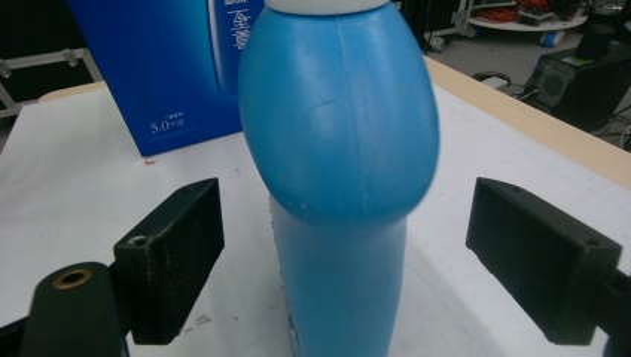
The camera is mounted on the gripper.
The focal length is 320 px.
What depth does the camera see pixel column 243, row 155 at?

12.8 inches

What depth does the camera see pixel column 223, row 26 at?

11.3 inches

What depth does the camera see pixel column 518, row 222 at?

3.2 inches

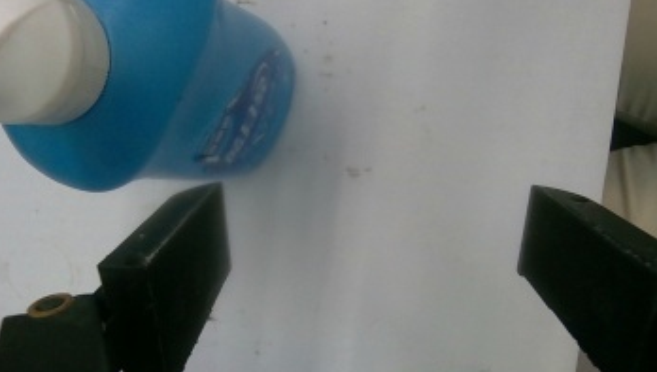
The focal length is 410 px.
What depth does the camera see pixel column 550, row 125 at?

10.3 inches

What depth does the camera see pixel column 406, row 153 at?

10.6 inches

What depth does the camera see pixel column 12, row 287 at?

11.8 inches

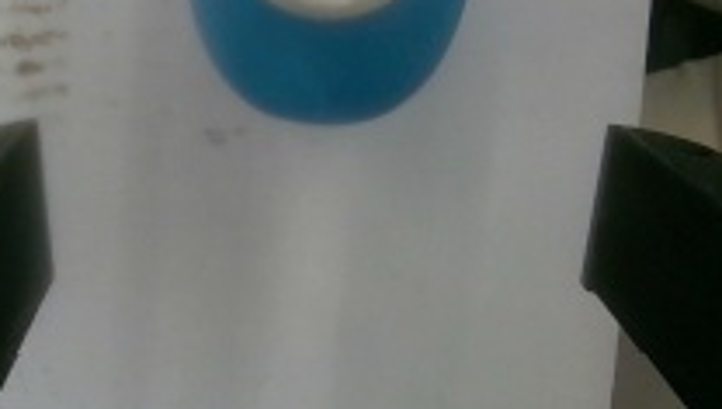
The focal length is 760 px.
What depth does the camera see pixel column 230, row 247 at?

12.1 inches

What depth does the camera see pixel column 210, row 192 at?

11.8 inches

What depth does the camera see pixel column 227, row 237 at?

12.0 inches

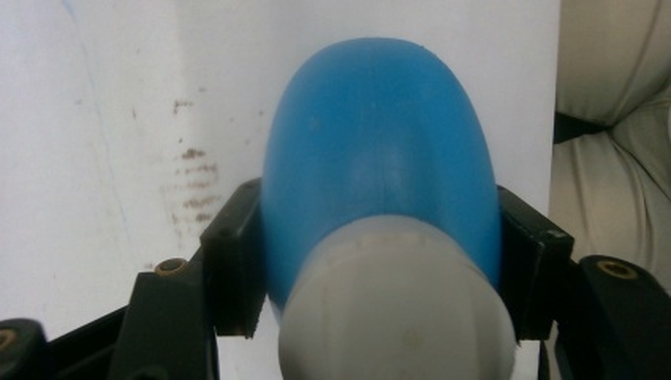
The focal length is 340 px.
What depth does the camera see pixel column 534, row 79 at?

8.4 inches

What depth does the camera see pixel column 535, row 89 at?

8.5 inches

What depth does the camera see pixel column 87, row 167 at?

9.6 inches

